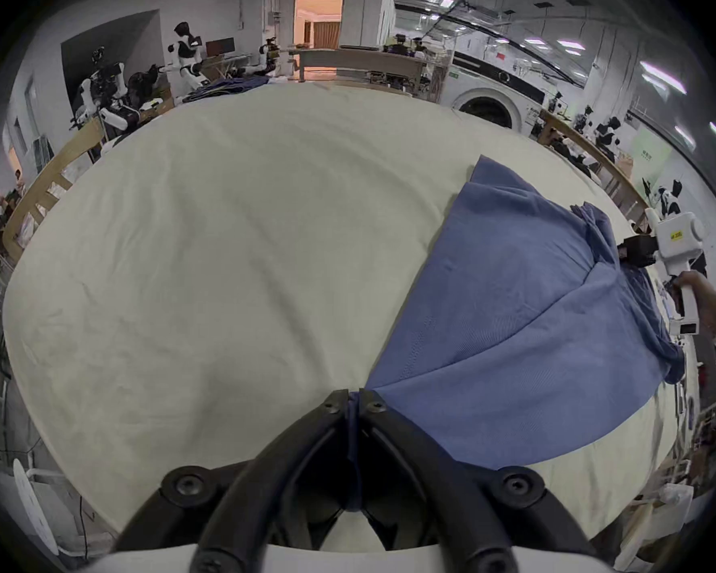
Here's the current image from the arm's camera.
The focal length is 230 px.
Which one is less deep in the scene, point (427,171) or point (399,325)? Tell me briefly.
Pretty sure it's point (399,325).
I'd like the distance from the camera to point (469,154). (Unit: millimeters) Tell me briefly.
337 mm or so.
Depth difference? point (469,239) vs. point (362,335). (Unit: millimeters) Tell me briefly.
Around 55 mm deeper.
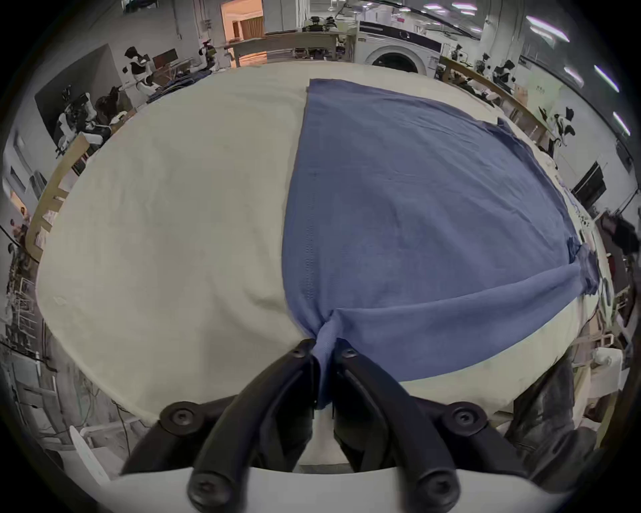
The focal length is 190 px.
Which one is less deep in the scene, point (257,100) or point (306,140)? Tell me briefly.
Pretty sure it's point (306,140).
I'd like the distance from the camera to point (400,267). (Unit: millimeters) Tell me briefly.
172 mm or so.
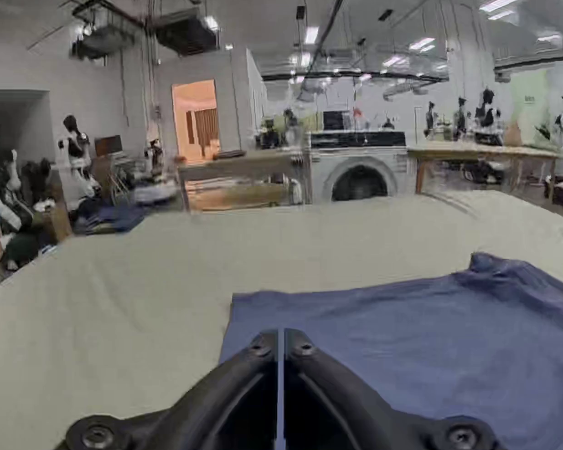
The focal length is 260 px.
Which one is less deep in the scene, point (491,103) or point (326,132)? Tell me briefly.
Pretty sure it's point (326,132).
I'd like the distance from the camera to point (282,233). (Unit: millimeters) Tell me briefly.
775 mm or so.
